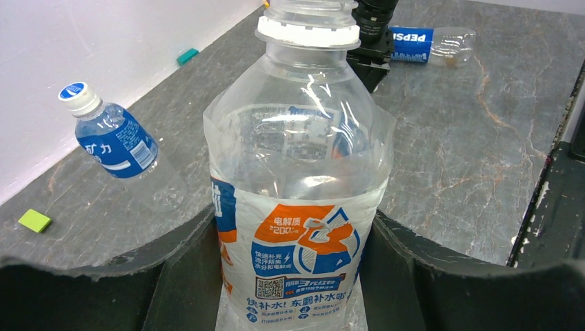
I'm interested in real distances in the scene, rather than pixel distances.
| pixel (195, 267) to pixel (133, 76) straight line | 26.6 in |
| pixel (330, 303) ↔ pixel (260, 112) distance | 3.2 in |
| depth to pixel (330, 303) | 4.7 in |
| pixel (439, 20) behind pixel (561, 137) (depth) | 8.4 in |
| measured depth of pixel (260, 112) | 3.4 in |
